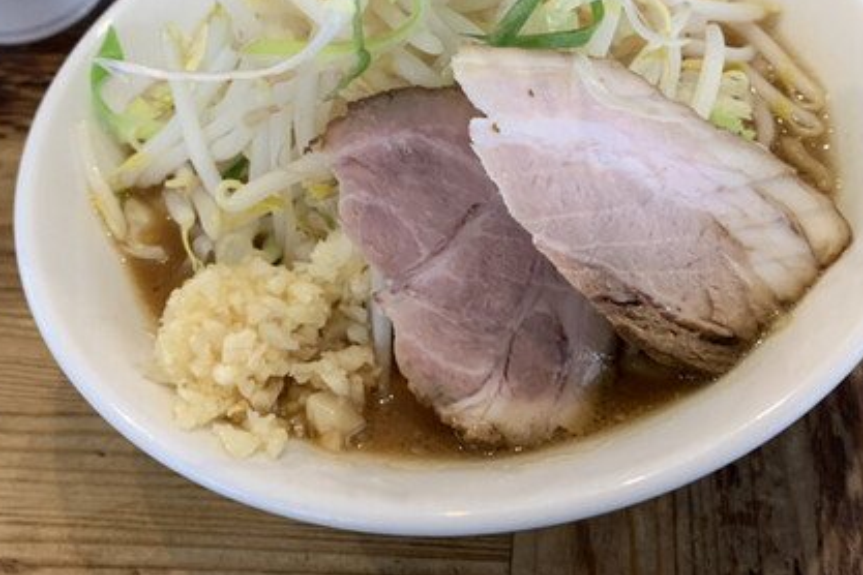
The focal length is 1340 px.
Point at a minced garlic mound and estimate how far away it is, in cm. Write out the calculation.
Location: (272, 350)
Opposite edges: (160, 381), (367, 317)
Size in pixels = sqrt((367 - 160)^2 + (381 - 317)^2) = 217 px
Actual size: about 5.2 cm
Distance from the camera = focal length * actual size / size in pixels = 1340 * 5.2 / 217 = 32.1 cm
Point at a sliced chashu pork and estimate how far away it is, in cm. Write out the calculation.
Location: (648, 203)
Opposite edges: (454, 58), (789, 303)
Size in pixels = sqrt((789 - 454)^2 + (303 - 58)^2) = 415 px
Actual size: about 9.7 cm
Distance from the camera = focal length * actual size / size in pixels = 1340 * 9.7 / 415 = 31.3 cm
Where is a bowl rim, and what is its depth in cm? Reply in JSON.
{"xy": [499, 507], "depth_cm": 28.2}
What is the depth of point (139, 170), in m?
0.376
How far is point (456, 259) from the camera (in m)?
0.322
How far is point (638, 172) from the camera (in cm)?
31.2
